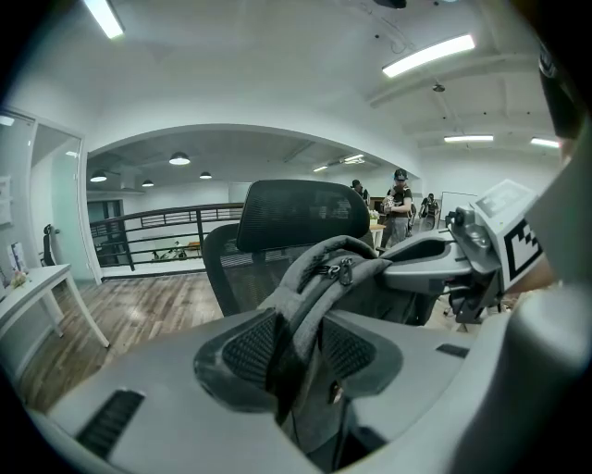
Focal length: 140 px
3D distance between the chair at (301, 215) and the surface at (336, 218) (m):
0.10
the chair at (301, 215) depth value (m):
0.34
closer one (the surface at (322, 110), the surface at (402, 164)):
surface at (322, 110)
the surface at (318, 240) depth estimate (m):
0.37
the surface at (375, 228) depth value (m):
1.59
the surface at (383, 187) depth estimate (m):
4.80
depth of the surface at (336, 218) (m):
0.37
